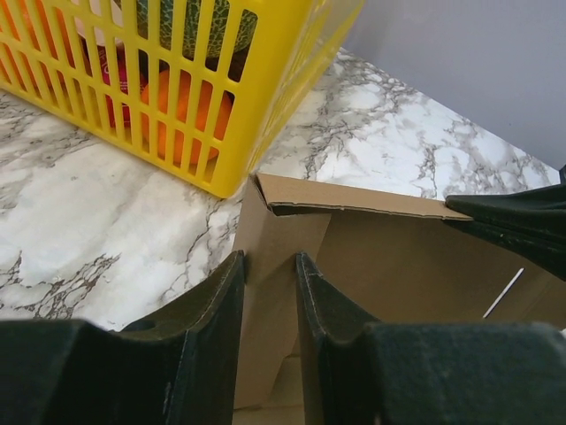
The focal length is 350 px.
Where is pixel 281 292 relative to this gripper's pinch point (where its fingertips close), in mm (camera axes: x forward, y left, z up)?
(5, -5, -15)

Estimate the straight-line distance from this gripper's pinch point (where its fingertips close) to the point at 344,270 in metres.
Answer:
0.060

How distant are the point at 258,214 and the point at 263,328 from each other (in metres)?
0.059

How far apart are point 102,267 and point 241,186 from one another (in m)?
0.136

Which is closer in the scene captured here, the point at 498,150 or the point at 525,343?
the point at 525,343

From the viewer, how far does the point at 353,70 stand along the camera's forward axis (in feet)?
1.878

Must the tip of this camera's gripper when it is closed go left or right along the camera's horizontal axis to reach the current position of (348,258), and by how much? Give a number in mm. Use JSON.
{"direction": "right", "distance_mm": 41}

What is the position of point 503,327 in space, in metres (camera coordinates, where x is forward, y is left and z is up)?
(0.033, -0.021, -0.011)

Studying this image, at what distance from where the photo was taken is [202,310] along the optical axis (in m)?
0.086

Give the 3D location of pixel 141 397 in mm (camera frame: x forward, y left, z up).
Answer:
(55, 23, -29)

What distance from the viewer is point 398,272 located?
0.204 metres

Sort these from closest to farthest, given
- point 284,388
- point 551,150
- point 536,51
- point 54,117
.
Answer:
1. point 284,388
2. point 54,117
3. point 536,51
4. point 551,150

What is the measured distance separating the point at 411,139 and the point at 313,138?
163 mm

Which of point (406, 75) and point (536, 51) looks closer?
point (536, 51)

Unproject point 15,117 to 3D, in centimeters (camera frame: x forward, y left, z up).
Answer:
(29.0, 22.8, 8.4)

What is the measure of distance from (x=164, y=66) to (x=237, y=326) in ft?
0.587

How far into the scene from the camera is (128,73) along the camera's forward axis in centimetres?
22.5

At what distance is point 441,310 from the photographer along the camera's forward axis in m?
0.230

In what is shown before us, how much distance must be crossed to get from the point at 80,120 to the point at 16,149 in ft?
0.169

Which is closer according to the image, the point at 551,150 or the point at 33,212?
the point at 33,212

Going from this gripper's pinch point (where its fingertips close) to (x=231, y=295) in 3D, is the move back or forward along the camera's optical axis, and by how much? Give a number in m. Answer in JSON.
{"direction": "back", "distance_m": 0.033}

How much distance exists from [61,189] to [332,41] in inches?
11.75

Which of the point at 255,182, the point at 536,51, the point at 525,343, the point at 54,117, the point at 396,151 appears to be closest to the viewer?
the point at 525,343

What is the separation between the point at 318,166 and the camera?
376 millimetres

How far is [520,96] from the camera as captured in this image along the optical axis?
0.581m

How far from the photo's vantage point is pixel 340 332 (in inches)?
2.66

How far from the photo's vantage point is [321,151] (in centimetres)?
39.5
